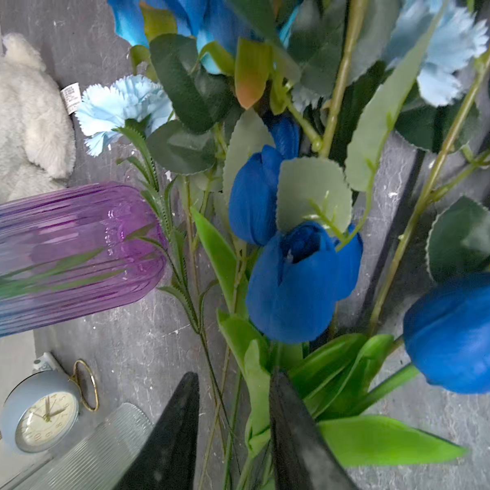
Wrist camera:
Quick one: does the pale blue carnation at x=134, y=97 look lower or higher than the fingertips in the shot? Higher
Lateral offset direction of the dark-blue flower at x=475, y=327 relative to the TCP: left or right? Right
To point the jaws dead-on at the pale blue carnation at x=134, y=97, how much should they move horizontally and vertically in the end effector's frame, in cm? Left 6.6 cm; up 8.2 cm
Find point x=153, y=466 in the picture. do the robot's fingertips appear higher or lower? Higher
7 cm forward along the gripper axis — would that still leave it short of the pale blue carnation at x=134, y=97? Yes
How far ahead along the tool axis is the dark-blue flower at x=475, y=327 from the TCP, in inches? Around 0.3 in
